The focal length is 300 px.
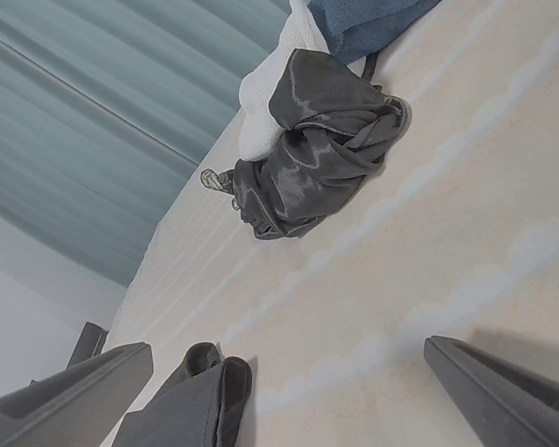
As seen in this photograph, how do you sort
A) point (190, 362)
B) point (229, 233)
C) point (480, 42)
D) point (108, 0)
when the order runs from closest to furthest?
point (480, 42)
point (190, 362)
point (229, 233)
point (108, 0)

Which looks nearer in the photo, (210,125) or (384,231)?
(384,231)

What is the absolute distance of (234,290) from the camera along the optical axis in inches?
11.89

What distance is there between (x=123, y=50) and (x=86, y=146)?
69.4 cm

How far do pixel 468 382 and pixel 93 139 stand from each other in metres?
2.075

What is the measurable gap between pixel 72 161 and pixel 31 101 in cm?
47.7

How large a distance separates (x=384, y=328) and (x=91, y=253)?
2787 mm

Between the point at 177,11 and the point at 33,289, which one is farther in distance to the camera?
the point at 33,289

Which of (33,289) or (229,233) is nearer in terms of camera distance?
(229,233)

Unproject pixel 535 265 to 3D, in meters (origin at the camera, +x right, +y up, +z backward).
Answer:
(0.093, -0.017, -0.088)

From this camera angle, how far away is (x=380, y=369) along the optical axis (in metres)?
0.126

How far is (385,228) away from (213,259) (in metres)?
0.297

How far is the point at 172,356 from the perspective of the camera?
1.212 feet

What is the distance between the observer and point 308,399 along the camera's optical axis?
0.151m

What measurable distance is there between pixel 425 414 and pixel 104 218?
2.419 metres

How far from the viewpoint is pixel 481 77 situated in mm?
147

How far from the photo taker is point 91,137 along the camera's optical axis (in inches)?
64.44

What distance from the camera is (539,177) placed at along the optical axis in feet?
0.321

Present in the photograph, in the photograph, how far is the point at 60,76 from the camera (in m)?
1.368

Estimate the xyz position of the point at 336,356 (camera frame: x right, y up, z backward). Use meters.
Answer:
(0.030, -0.071, -0.151)

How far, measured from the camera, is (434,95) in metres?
0.180

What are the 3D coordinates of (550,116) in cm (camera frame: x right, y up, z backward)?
(12.3, 4.6, -10.0)

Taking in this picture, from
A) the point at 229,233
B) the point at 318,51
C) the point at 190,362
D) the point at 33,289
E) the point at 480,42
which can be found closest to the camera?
the point at 480,42
